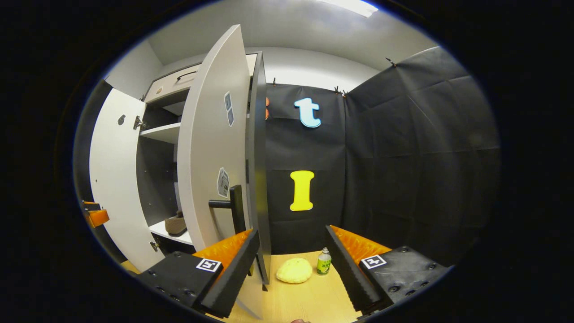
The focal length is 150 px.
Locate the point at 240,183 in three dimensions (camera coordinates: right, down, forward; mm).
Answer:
(-102, 45, 293)

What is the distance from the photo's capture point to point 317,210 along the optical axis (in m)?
1.027

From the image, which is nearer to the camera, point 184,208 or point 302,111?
point 184,208

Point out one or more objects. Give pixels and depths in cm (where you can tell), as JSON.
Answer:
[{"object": "pale wooden board", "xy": [305, 296]}, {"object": "small green bottle", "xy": [323, 262], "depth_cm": 54.2}]

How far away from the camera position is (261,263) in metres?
0.372

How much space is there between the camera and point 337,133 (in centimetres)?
106.3

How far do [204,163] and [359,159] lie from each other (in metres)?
0.980

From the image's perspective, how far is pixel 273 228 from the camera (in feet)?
3.109

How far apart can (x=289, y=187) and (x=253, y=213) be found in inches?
26.00

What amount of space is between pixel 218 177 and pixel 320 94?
3.959 feet

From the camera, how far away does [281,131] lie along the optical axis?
38.88 inches

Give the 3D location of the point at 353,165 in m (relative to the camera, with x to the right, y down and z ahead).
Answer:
(0.482, 0.004, 0.978)

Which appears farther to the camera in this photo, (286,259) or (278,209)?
(278,209)

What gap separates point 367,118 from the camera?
822 mm

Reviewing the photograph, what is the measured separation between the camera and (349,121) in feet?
3.338

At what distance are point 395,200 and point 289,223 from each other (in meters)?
0.746

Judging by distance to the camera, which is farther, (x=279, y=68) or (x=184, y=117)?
(x=279, y=68)

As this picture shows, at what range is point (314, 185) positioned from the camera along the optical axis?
3.371ft
